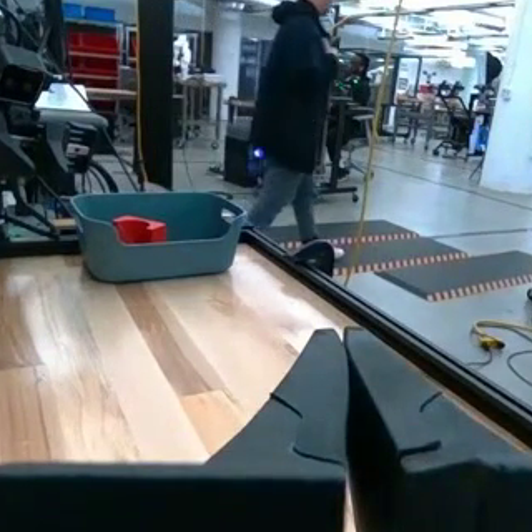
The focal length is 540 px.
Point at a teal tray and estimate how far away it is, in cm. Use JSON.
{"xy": [203, 220], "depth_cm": 79.8}
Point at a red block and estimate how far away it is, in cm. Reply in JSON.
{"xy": [142, 231], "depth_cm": 67.4}
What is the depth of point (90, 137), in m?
0.616
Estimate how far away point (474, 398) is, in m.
0.458
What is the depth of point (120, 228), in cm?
66.6
